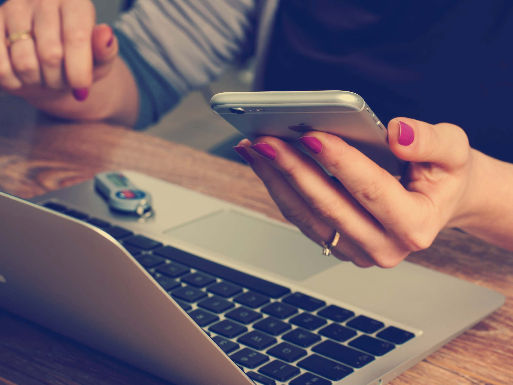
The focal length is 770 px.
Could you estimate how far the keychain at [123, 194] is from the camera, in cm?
51.6 cm.
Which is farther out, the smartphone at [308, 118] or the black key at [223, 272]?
The black key.
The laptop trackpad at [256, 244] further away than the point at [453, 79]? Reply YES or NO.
NO.
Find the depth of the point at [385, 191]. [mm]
391 mm.
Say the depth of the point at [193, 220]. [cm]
52.0 cm.
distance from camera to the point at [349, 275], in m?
0.466 m.
